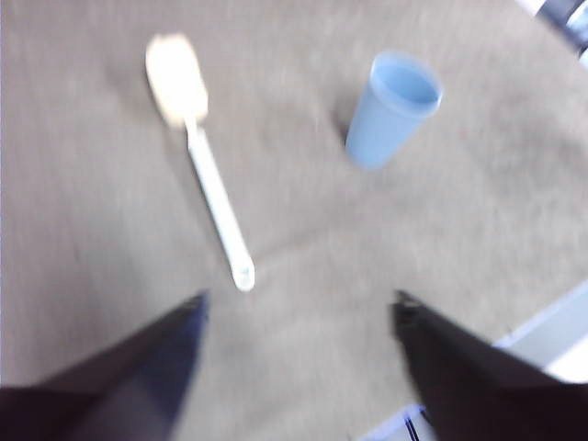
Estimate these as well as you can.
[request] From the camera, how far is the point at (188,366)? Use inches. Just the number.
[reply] 4.5
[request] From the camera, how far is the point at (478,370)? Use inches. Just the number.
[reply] 3.3
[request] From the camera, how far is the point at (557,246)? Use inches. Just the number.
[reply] 21.5
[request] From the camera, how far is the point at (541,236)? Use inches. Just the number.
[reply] 21.5
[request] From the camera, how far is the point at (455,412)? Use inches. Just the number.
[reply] 3.7
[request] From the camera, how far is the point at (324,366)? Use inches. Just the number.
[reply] 14.7
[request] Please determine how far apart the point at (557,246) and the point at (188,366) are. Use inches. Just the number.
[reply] 22.2
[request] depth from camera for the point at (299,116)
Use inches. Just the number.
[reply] 21.3
